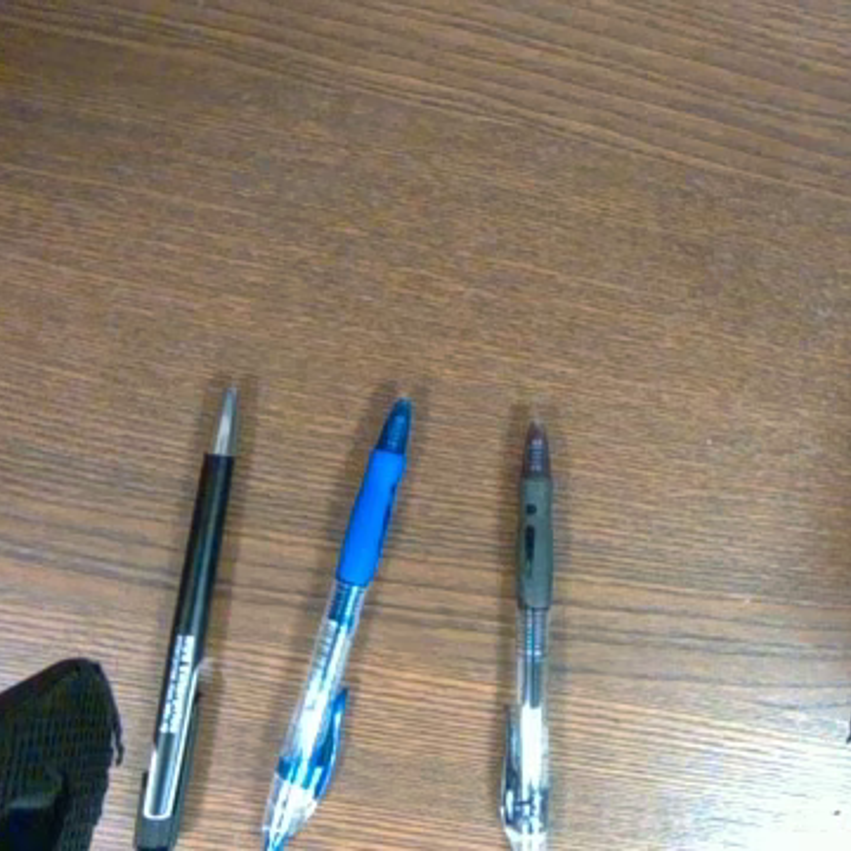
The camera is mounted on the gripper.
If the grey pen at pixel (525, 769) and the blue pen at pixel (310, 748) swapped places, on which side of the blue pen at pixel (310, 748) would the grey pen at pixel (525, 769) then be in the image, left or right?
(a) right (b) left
(b)
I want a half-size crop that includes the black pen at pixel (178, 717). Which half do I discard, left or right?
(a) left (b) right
(b)
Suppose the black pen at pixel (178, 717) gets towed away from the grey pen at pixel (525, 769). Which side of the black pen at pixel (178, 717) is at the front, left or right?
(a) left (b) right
(a)
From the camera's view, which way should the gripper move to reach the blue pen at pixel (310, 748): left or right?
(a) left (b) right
(a)
